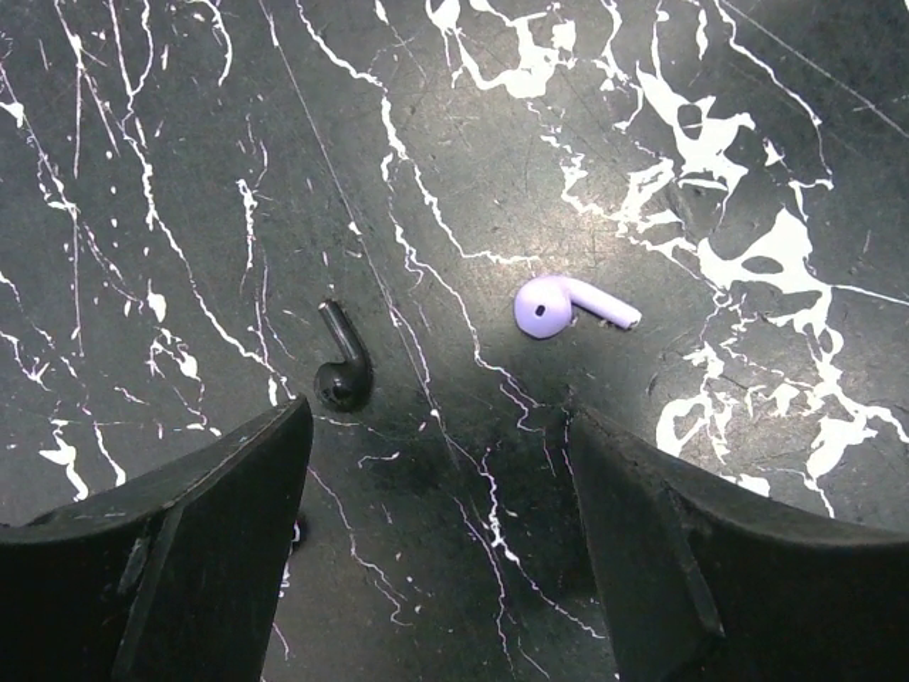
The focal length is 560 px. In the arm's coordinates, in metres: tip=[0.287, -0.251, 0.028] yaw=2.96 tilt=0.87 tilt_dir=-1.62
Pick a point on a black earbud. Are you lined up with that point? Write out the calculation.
Black earbud: pixel (343, 367)
Spot straight below the gripper: (444, 409)
Error right in the image ~ -0.028 m
Error up in the image ~ 0.012 m
Image right, in the arm's axes = (cos(yaw), sin(yaw)) = (cos(2.96), sin(2.96)) = (-0.984, 0.181)
Image up, in the arm's axes = (-sin(yaw), cos(yaw)) = (-0.181, -0.984)
Move = error right * image right + error up * image up = -0.028 * (-0.984, 0.181) + 0.012 * (-0.181, -0.984) = (0.025, -0.017) m
Target = tip + move = (0.287, -0.251) + (0.025, -0.017) = (0.312, -0.268) m
Distance to move = sqrt(0.025**2 + (-0.017)**2) = 0.030 m
Lined up (within 0.02 m)? 0.030 >= 0.02, so no
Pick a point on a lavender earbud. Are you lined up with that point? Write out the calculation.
Lavender earbud: pixel (561, 304)
Spot straight below the gripper: (444, 409)
Error right in the image ~ 0.032 m
Error up in the image ~ 0.029 m
Image right, in the arm's axes = (cos(yaw), sin(yaw)) = (cos(2.96), sin(2.96)) = (-0.984, 0.181)
Image up, in the arm's axes = (-sin(yaw), cos(yaw)) = (-0.181, -0.984)
Move = error right * image right + error up * image up = 0.032 * (-0.984, 0.181) + 0.029 * (-0.181, -0.984) = (-0.037, -0.023) m
Target = tip + move = (0.287, -0.251) + (-0.037, -0.023) = (0.250, -0.274) m
Distance to move = sqrt((-0.037)**2 + (-0.023)**2) = 0.044 m
Lined up (within 0.02 m)? 0.044 >= 0.02, so no
